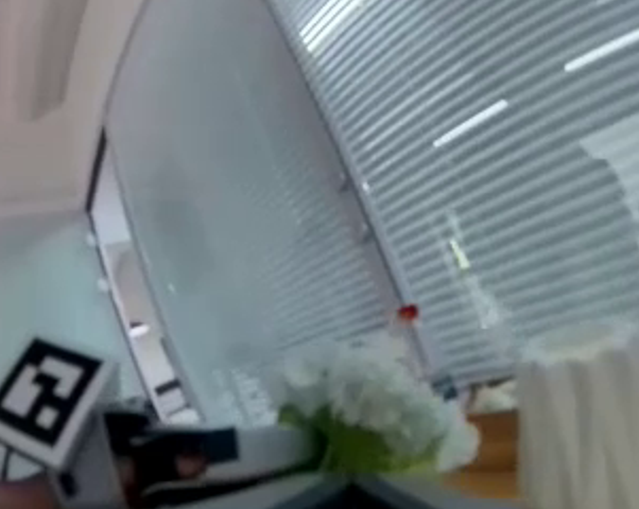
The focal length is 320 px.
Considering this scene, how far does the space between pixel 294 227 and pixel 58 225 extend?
7.233 feet

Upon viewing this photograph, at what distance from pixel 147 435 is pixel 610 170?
532 mm

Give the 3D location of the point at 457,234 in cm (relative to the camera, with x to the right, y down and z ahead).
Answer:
(20.8, -3.6, 46.6)

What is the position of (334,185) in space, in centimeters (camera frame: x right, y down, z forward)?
(2.6, -12.6, 59.0)

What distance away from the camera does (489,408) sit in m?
0.335

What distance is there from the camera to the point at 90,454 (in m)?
0.118

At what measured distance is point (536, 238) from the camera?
39.0cm

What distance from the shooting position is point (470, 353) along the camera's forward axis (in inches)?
18.14

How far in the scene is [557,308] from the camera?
0.374m

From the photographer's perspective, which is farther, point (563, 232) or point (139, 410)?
point (563, 232)

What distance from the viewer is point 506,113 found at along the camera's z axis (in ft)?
1.316

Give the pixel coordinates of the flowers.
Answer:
(376, 401)

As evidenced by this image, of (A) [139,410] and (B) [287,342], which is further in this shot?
(B) [287,342]

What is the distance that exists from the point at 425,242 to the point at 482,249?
0.303 ft

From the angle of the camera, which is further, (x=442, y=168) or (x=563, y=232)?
(x=442, y=168)

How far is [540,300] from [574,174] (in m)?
0.177

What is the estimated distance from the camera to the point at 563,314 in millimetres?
368

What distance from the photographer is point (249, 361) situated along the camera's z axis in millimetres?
873
